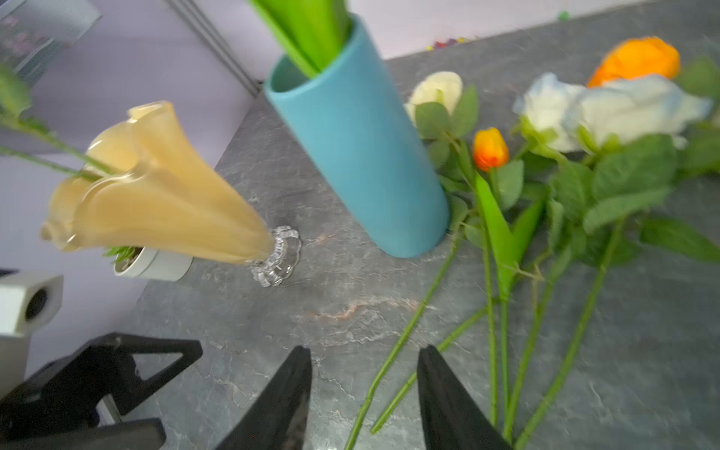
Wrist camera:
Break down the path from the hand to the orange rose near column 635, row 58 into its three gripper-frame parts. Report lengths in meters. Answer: right 0.255, up 0.109 and forward 0.213
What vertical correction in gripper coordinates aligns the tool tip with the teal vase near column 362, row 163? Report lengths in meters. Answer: up 0.043
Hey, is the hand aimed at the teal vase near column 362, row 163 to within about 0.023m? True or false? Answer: False
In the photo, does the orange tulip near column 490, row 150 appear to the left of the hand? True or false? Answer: False
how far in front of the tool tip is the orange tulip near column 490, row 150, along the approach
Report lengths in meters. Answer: 0.206
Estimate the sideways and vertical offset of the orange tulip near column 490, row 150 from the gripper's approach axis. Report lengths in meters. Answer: right 0.134 and up 0.030
